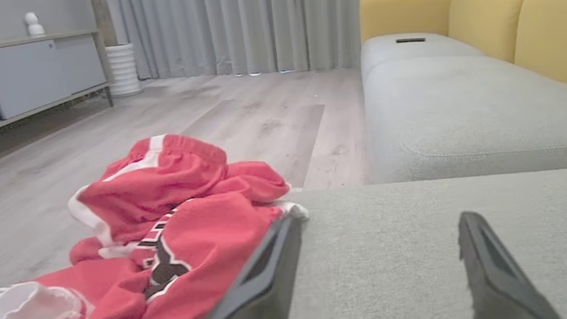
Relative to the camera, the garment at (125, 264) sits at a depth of 0.330 m.
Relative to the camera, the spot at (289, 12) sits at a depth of 3.788 m.
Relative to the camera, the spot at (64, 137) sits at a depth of 2.456 m.
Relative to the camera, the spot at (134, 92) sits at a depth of 3.505 m.
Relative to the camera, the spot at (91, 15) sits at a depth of 3.547 m.
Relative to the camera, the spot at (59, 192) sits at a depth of 1.693 m.
